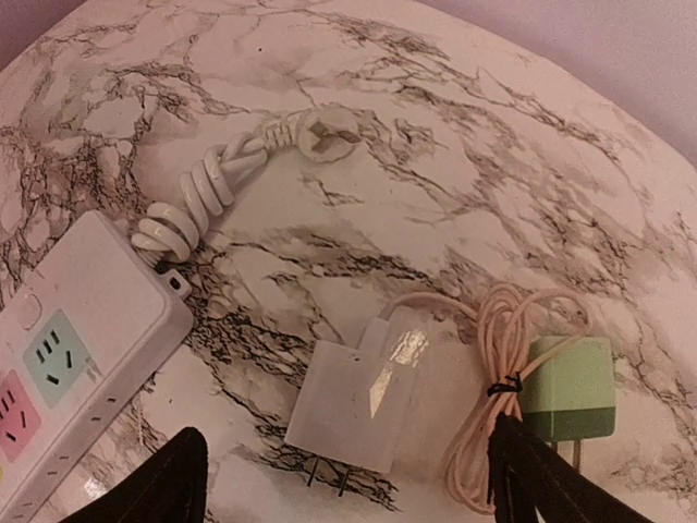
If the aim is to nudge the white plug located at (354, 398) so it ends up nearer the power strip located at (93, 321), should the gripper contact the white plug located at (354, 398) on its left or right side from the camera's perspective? right
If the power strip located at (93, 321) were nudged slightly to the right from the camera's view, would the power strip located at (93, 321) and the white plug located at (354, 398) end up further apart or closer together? closer together
